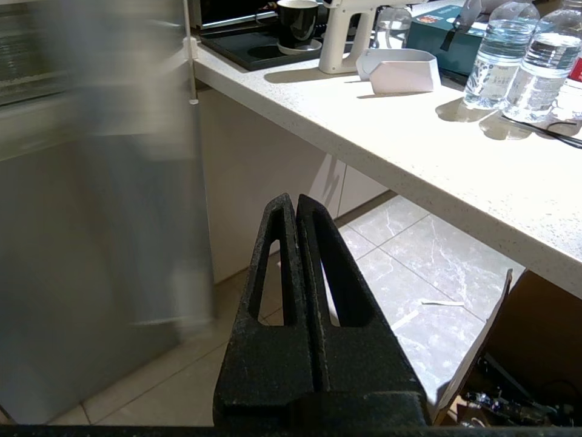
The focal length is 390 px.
### Is the distance from the camera to point (421, 363) smaller than the distance from the camera to point (508, 76)?
Nope

### Identify the one closer to the camera: the counter at (418, 152) or point (37, 412).
The counter at (418, 152) is nearer.

### What's the distance to point (183, 257) from the camera position?
I'd estimate 0.998 m.

### Is the distance from the camera to point (484, 87) greater than the distance to point (505, 167)?
Yep

### How far back from the lens is point (387, 53)?
About 0.740 m from the camera.

### Checking: how far is the counter at (418, 152) from point (505, 167)?
Around 0.115 m.

### what is distance between point (387, 53) and point (421, 363)
About 0.907 m apart.

